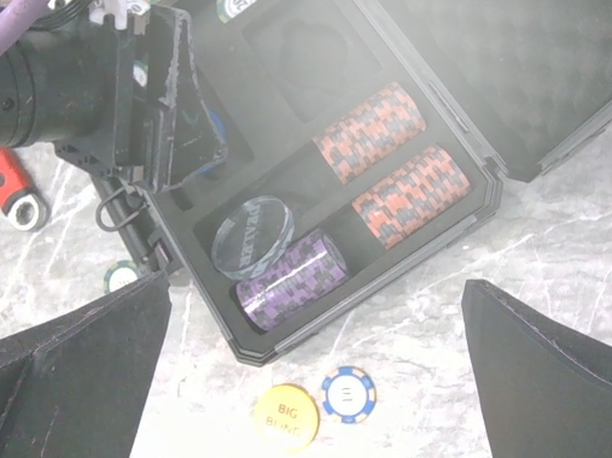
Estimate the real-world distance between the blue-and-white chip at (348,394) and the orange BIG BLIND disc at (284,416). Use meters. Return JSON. {"estimate_m": 0.052}
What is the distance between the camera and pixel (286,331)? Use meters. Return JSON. {"estimate_m": 0.350}
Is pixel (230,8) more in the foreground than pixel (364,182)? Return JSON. {"estimate": false}
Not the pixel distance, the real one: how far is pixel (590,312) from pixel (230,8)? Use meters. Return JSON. {"estimate_m": 0.346}
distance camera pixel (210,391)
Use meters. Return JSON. {"estimate_m": 0.415}
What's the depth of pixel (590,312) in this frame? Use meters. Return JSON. {"estimate_m": 0.345}
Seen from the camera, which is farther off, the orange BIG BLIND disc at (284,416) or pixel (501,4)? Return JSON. {"estimate": "orange BIG BLIND disc at (284,416)"}
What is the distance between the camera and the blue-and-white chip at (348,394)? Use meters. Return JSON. {"estimate_m": 0.382}
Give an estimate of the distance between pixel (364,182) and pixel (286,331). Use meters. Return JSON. {"estimate_m": 0.112}
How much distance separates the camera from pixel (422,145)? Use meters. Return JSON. {"estimate_m": 0.337}
